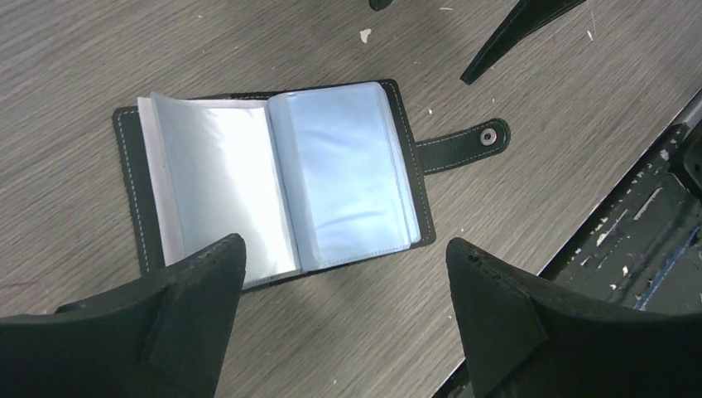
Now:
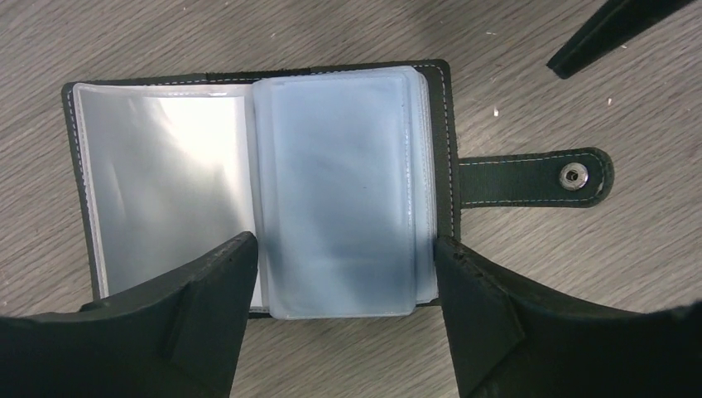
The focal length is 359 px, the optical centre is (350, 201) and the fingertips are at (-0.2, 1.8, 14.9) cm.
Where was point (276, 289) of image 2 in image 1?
[308, 250]
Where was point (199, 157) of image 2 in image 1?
[238, 155]
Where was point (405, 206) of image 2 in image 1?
[391, 174]
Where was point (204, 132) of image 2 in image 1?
[236, 133]
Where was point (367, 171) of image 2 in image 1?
[361, 154]
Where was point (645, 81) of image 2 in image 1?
[508, 87]
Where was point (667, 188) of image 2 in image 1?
[536, 150]
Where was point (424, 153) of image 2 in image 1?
[394, 138]
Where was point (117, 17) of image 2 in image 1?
[148, 59]
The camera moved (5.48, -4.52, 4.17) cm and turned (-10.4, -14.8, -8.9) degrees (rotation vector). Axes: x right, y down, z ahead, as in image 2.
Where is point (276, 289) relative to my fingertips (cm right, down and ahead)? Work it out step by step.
In image 1: (308, 250)
Lens distortion: small
Corrected for the turn = (308, 250) rotated by (10.4, 14.8, 8.9) degrees = (399, 185)
Shift in x = 399 − 276 = 123 px
Pixels from centre = 399 − 350 = 49 px
Depth = (focal length × move right − pixels from centre × move ahead) / shift = (359 × 5.48 − 49 × 4.17) / 123 = (1967.32 − 204.33) / 123 = 1762.99 / 123 = 14.3 cm
Right of the camera = (x − centre x) × depth / focal length = (276 − 350) × 14.3 / 359 = -2.9 cm
Down from the camera = (y − centre y) × depth / focal length = (289 − 201) × 14.3 / 359 = 3.5 cm
From the fingertips = (right, down, depth) − fingertips = (-2.9, 3.5, 14.3) − (-0.2, 1.8, 14.9) = (-2.7, 1.7, -0.6) cm
Would the fingertips close on that exact spot? maybe
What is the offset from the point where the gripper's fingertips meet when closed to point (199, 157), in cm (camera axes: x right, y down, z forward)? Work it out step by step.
In image 1: (238, 155)
Lens distortion: small
Corrected for the turn = (238, 155) rotated by (10.4, 14.8, 8.9) degrees = (345, 80)
Shift in x = 345 − 199 = 146 px
Pixels from centre = 345 − 350 = -5 px
Depth = (focal length × move right − pixels from centre × move ahead) / shift = (359 × 5.48 − (-5) × 4.17) / 146 = (1967.32 − (-20.85)) / 146 = 1988.17 / 146 = 13.6 cm
Right of the camera = (x − centre x) × depth / focal length = (199 − 350) × 13.6 / 359 = -5.7 cm
Down from the camera = (y − centre y) × depth / focal length = (157 − 201) × 13.6 / 359 = -1.7 cm
From the fingertips = (right, down, depth) − fingertips = (-5.7, -1.7, 13.6) − (-0.2, 1.8, 14.9) = (-5.5, -3.5, -1.3) cm
Would the fingertips close on that exact spot? no
